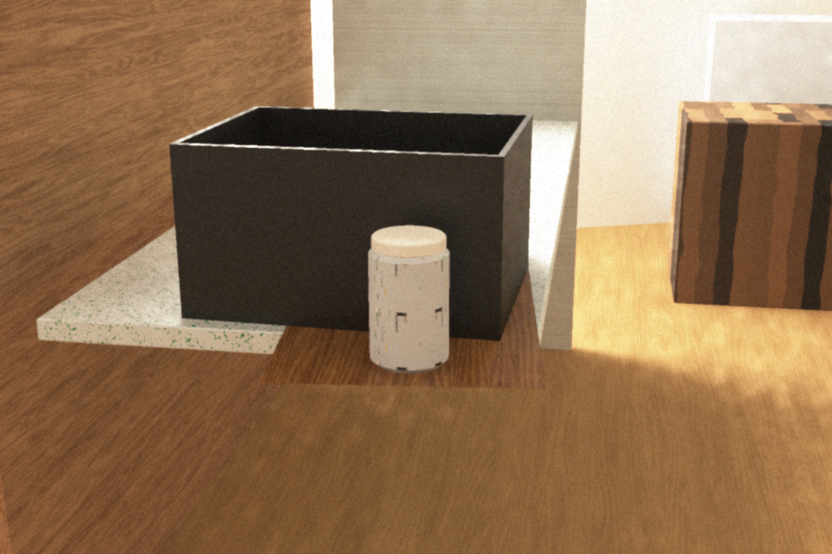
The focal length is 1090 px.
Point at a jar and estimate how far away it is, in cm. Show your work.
Position in the image: (408, 299)
Edges: (409, 226), (409, 372)
Size in pixels = 372 - 226 = 146 px
Physical size: about 16.0 cm
Depth = focal length * physical size / size in pixels = 1090 * 16.0 / 146 = 119.5 cm
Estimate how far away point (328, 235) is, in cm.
128.6
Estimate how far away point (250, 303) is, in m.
1.334
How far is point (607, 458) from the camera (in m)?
2.344
